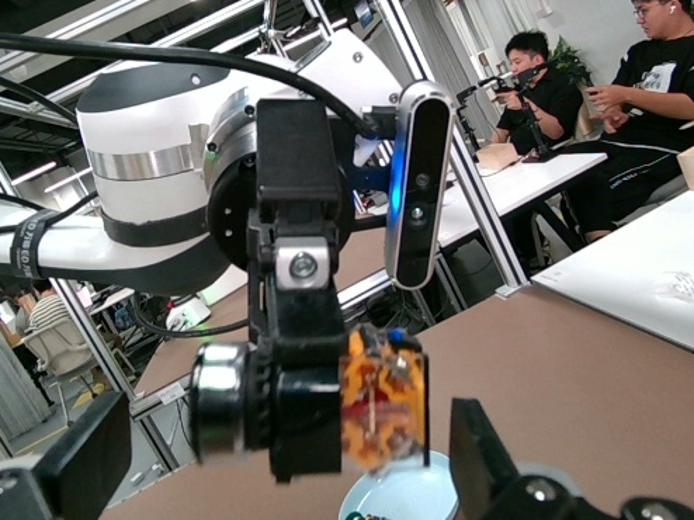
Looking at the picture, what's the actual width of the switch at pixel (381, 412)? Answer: approximately 2.9 centimeters
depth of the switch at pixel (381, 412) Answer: approximately 18.6 centimeters
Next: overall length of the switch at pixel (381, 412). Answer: approximately 4.7 centimeters
